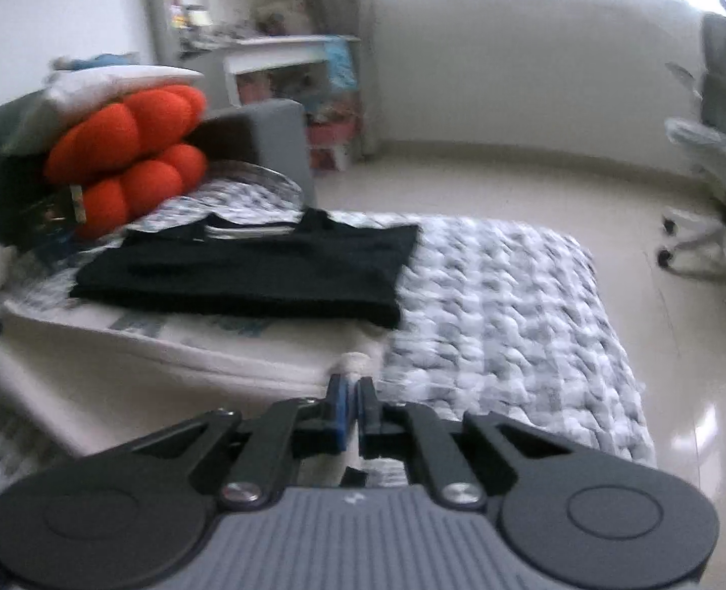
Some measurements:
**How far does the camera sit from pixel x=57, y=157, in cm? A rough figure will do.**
49 cm, roughly.

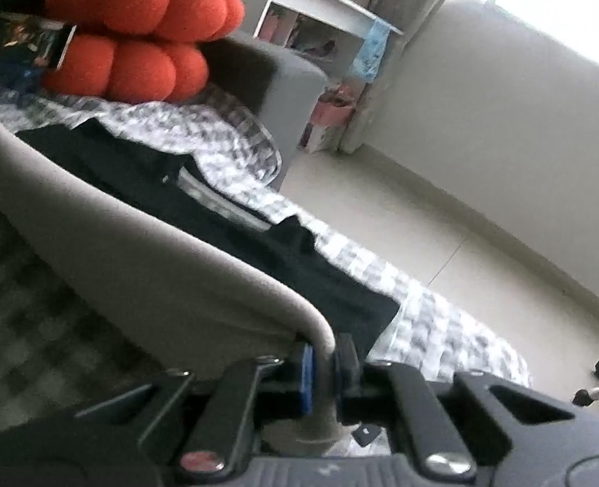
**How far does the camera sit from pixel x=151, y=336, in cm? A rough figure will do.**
18 cm, roughly.

